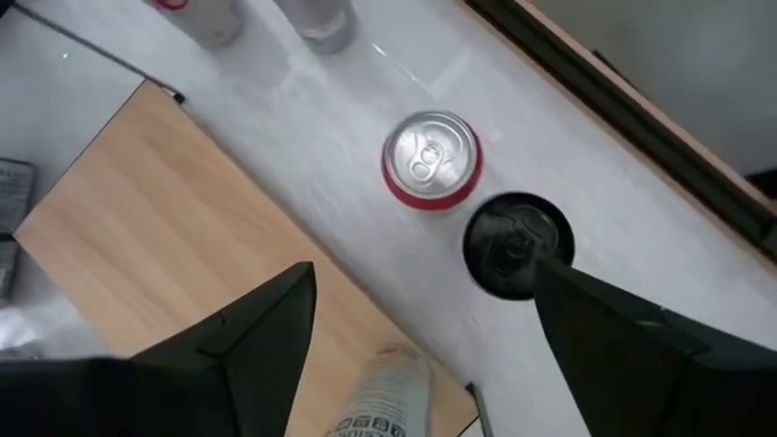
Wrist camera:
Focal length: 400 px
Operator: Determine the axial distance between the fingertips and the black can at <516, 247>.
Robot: 8.2 cm
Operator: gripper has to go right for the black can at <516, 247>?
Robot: yes
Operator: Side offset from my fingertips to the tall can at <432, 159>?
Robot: 1.5 cm right
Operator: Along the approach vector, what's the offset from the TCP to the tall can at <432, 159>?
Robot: 13.9 cm
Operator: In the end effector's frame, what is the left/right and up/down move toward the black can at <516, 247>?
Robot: 5.2 cm right and 2.6 cm down
